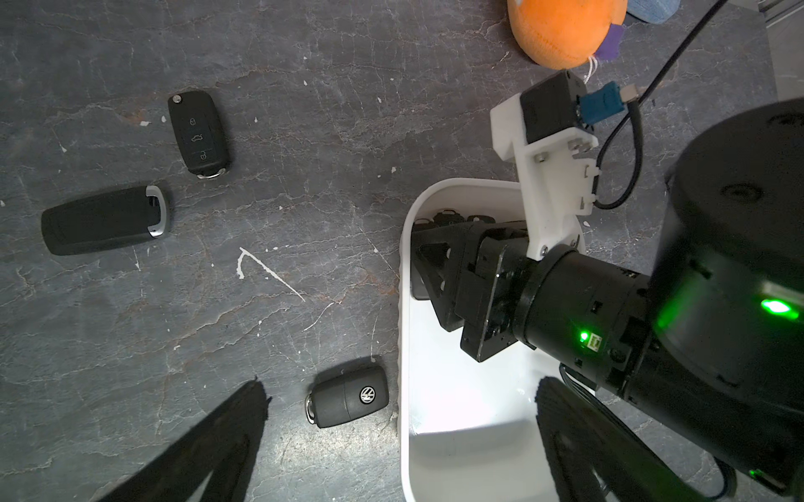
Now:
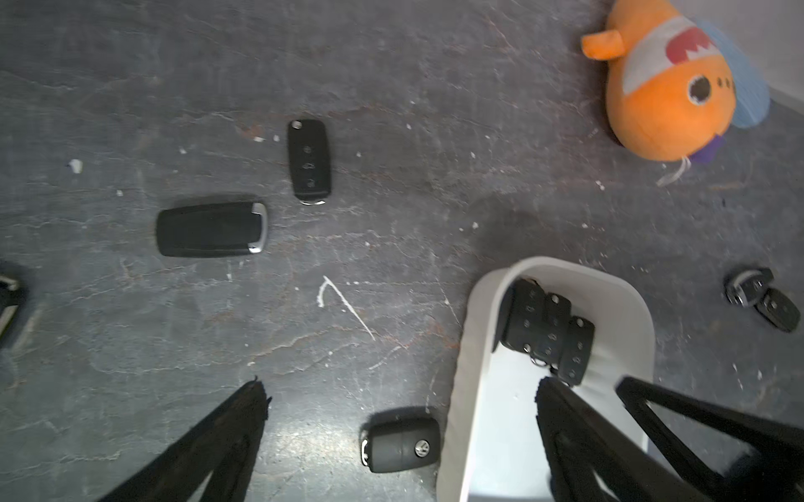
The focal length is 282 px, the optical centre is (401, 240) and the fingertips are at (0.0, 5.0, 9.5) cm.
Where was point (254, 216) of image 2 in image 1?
[149, 199]
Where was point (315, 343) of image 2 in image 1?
[242, 315]
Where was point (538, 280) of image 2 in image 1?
[455, 209]
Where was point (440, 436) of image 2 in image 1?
[388, 381]
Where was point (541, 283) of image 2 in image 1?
[458, 211]
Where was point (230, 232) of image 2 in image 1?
[123, 219]
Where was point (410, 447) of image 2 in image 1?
[355, 396]
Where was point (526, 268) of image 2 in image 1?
[431, 194]
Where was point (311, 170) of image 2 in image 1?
[200, 141]
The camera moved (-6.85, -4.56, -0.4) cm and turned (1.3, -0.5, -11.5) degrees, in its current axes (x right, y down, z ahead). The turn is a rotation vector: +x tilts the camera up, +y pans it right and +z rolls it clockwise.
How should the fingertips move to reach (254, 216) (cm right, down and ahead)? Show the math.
Same point in image 1: (149, 199)
Lens distortion: small
Without the rotation = (149, 199) rotated by (-1.3, 0.5, 11.5) degrees = (167, 157)
Shift in x = 167 - 254 = -87 px
Pixels from centre = 167 - 401 = -234 px
Depth = (focal length * move right - pixels from centre * move ahead) / shift = (282 * (-6.85) - (-234) * (-0.4)) / (-87) = (-1931.7 - 93.6) / (-87) = -2025.3 / (-87) = 23.3 cm
Right of the camera = (x - centre x) * depth / focal length = (254 - 401) * 23.3 / 282 = -12.1 cm
Down from the camera = (y - centre y) * depth / focal length = (216 - 240) * 23.3 / 282 = -2.0 cm
From the fingertips = (right, down, depth) - fingertips = (-12.1, -2.0, 23.3) - (0.0, 5.0, 9.5) = (-12.1, -7.0, 13.8) cm
Between the fingers? no
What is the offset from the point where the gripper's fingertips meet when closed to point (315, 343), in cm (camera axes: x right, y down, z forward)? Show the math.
Same point in image 1: (242, 315)
Lens distortion: small
Without the rotation = (242, 315) rotated by (-1.3, 0.5, 11.5) degrees = (232, 288)
Shift in x = 232 - 315 = -83 px
Pixels from centre = 232 - 401 = -169 px
Depth = (focal length * move right - pixels from centre * move ahead) / shift = (282 * (-6.85) - (-169) * (-0.4)) / (-83) = (-1931.7 - 67.6) / (-83) = -1999.3 / (-83) = 24.1 cm
Right of the camera ~ -7.3 cm
Down from the camera ~ 8.3 cm
From the fingertips = (right, down, depth) - fingertips = (-7.3, 8.3, 24.1) - (0.0, 5.0, 9.5) = (-7.3, 3.3, 14.6) cm
Between the fingers? no
